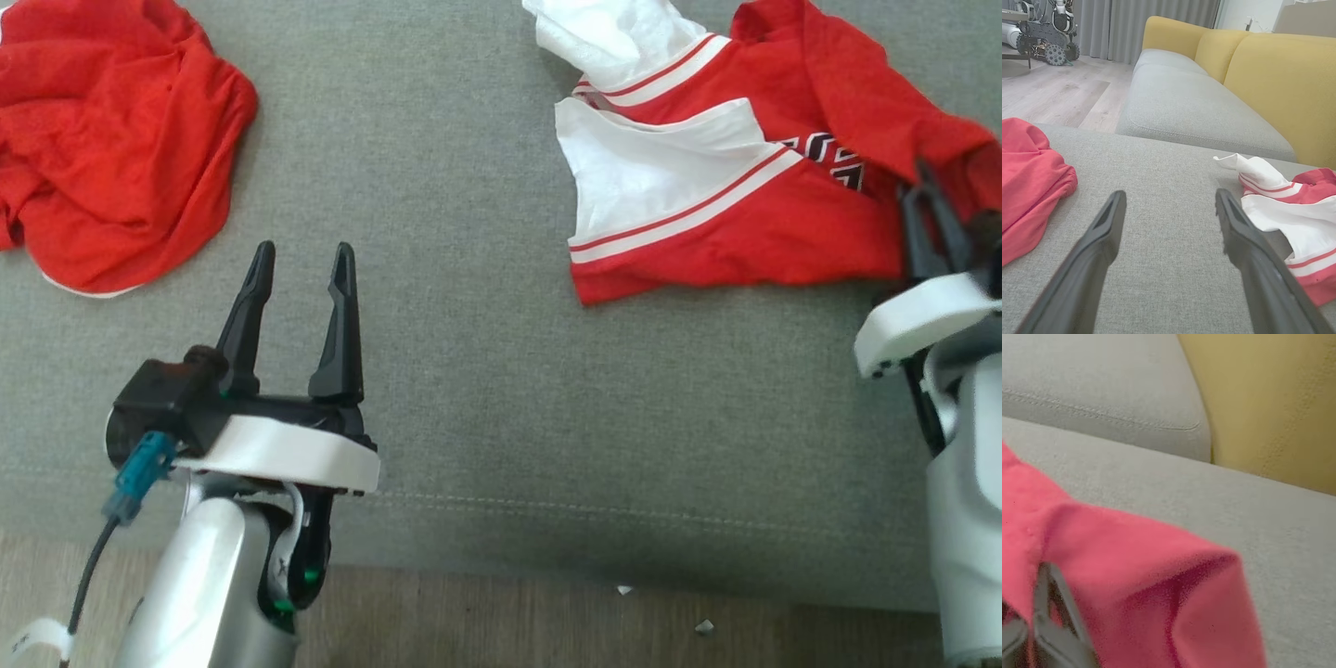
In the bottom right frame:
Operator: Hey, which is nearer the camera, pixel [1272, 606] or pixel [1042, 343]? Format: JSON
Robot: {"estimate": "pixel [1272, 606]"}
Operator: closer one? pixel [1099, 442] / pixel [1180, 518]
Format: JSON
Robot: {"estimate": "pixel [1180, 518]"}
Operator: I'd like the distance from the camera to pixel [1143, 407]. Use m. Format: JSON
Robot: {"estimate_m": 0.557}
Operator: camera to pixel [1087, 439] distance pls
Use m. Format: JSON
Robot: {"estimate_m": 0.366}
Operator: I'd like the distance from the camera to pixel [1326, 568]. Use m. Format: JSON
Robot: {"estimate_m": 0.294}
